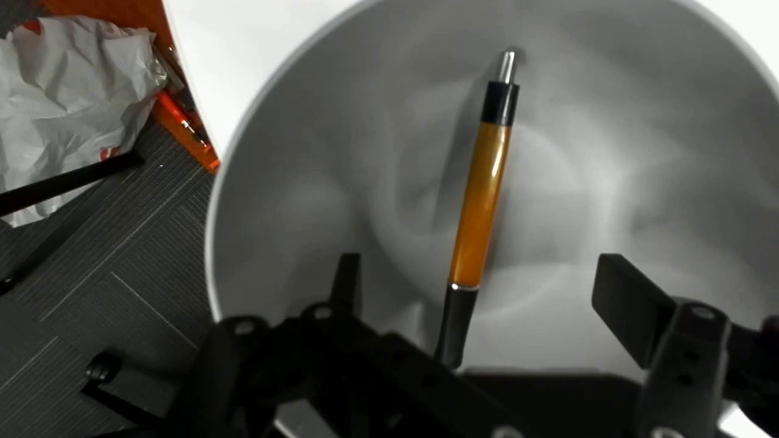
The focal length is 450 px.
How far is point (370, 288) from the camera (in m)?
0.185
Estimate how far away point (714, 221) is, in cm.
14.7
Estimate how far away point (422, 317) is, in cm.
19.5
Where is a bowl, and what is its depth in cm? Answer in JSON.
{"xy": [292, 182], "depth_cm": 14.5}
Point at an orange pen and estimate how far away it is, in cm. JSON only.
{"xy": [481, 201], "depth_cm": 16.7}
